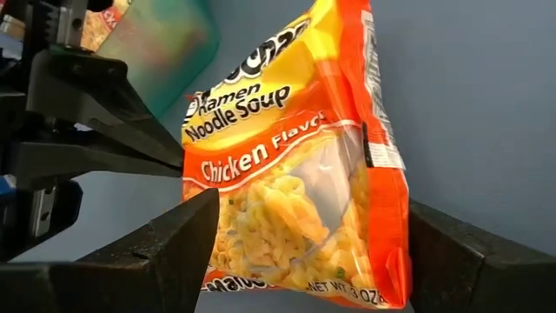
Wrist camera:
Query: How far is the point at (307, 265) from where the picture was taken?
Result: approximately 9.4 cm
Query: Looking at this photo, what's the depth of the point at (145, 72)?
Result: approximately 20.5 cm
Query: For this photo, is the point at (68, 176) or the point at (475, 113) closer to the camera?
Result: the point at (475, 113)
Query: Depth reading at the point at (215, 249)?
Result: approximately 12.2 cm
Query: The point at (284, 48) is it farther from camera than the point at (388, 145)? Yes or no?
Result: yes
